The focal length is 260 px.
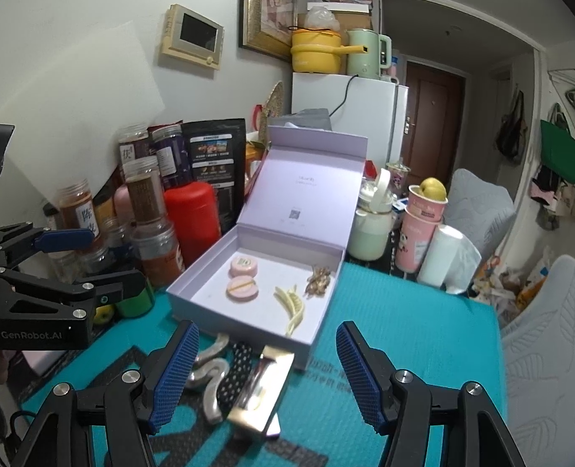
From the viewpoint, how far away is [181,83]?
56.4 cm

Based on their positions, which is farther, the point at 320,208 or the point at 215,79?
the point at 215,79

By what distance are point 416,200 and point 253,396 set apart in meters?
0.432

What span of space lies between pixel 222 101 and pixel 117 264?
630mm

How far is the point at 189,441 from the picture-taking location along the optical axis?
0.202 m

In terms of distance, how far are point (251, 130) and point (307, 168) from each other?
1.717 feet

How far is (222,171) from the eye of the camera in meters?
0.521

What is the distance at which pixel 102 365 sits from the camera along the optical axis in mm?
262

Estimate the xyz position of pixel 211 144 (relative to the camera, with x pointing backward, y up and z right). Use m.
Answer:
(-0.500, 0.188, -0.154)

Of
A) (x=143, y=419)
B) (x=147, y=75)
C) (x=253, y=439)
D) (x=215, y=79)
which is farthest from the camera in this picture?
(x=215, y=79)

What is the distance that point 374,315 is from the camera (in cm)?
40.0

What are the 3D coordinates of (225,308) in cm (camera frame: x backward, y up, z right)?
(-39.3, -11.9, -9.9)

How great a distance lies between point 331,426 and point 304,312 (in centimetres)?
19.0

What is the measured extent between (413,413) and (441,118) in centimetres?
407.6

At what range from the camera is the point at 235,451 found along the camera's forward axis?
7.89 inches

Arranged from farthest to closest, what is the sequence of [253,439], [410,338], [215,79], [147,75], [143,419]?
1. [215,79]
2. [147,75]
3. [410,338]
4. [253,439]
5. [143,419]

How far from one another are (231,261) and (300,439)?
1.162ft

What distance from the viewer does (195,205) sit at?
1.395ft

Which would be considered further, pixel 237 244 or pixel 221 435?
pixel 237 244

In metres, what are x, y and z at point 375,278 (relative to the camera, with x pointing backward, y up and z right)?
(-0.477, -0.085, 0.173)

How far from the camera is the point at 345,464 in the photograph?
0.192 m

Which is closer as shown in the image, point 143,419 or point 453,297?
point 143,419

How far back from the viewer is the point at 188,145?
482 millimetres
